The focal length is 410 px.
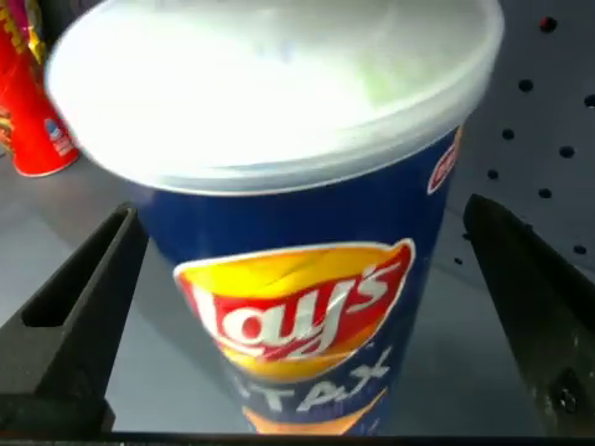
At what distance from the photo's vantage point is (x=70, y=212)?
341 millimetres

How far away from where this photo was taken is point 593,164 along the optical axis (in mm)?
193

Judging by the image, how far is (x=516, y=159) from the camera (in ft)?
0.70

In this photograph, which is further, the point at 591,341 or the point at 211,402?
the point at 211,402

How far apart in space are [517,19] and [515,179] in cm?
7.8

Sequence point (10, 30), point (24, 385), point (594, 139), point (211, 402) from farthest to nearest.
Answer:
point (10, 30) > point (211, 402) > point (594, 139) > point (24, 385)

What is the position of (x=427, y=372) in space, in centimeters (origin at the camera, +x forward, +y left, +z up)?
(23.2, -7.3, -8.4)

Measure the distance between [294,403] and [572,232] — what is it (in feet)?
0.60

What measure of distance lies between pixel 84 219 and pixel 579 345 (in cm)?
34.5

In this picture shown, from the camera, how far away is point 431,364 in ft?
0.77

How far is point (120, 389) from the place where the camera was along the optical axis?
0.23 metres

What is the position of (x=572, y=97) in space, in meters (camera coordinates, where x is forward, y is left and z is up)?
(0.184, -0.120, 0.055)

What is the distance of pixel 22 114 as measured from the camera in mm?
332

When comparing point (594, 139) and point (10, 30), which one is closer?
point (594, 139)

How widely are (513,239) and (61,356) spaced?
0.10 meters

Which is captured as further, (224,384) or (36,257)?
(36,257)

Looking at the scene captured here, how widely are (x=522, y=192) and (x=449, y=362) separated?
0.333ft

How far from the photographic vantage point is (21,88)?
0.32 metres

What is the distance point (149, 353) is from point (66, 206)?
0.578ft

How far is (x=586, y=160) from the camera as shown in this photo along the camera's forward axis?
0.19 m

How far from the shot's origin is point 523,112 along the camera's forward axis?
20.0 centimetres

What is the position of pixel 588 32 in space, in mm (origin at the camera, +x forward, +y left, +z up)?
(169, -115, 76)

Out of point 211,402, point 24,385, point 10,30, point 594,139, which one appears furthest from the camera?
point 10,30
